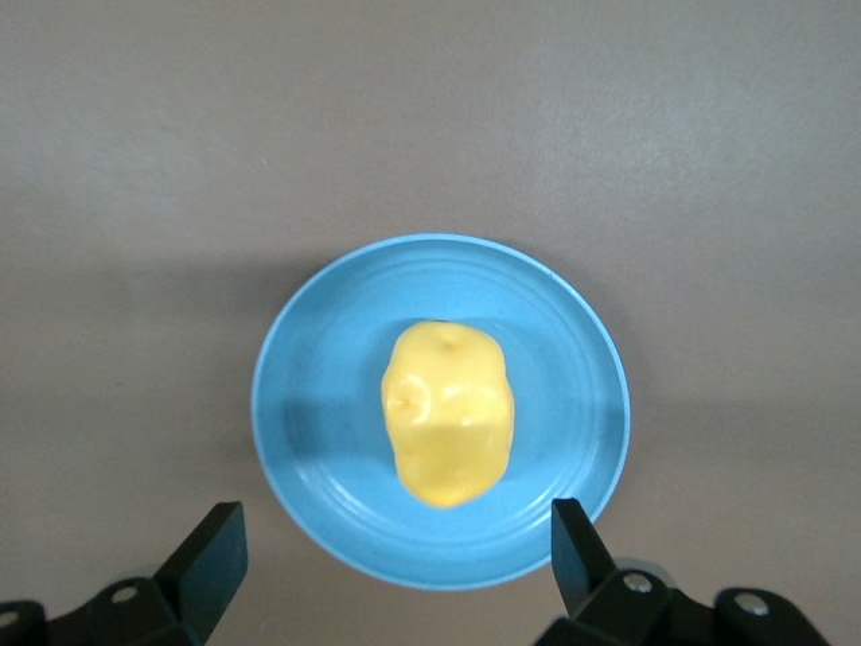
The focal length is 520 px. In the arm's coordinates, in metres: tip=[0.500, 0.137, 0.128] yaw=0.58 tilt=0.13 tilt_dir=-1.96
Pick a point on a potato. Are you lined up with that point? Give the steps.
Potato: pixel (447, 411)
Spot straight below the gripper: (426, 424)
Error right in the image ≈ 0.010 m
Error up in the image ≈ 0.006 m
Image right, in the arm's axes = (cos(yaw), sin(yaw)) = (cos(0.58), sin(0.58)) = (0.836, 0.548)
Image up, in the arm's axes = (-sin(yaw), cos(yaw)) = (-0.548, 0.836)
Move = error right · image right + error up · image up = 0.010 · (0.836, 0.548) + 0.006 · (-0.548, 0.836) = (0.005, 0.010) m
Target = tip + move = (0.500, 0.137) + (0.005, 0.010) = (0.505, 0.147) m
Length of the move = √(0.005² + 0.010²) = 0.011 m
Lined up (within 0.02 m)? 0.011 < 0.02, so yes
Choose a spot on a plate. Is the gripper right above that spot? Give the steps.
Plate: pixel (311, 390)
Spot straight below the gripper: (426, 424)
Error right in the image ≈ -0.069 m
Error up in the image ≈ 0.000 m
Image right, in the arm's axes = (cos(yaw), sin(yaw)) = (cos(0.58), sin(0.58)) = (0.836, 0.548)
Image up, in the arm's axes = (-sin(yaw), cos(yaw)) = (-0.548, 0.836)
Move = error right · image right + error up · image up = -0.069 · (0.836, 0.548) + 0.000 · (-0.548, 0.836) = (-0.058, -0.038) m
Target = tip + move = (0.500, 0.137) + (-0.058, -0.038) = (0.442, 0.099) m
Length of the move = √((-0.058)² + (-0.038)²) = 0.069 m
Lined up (within 0.02 m)? 0.069 ≥ 0.02, so no
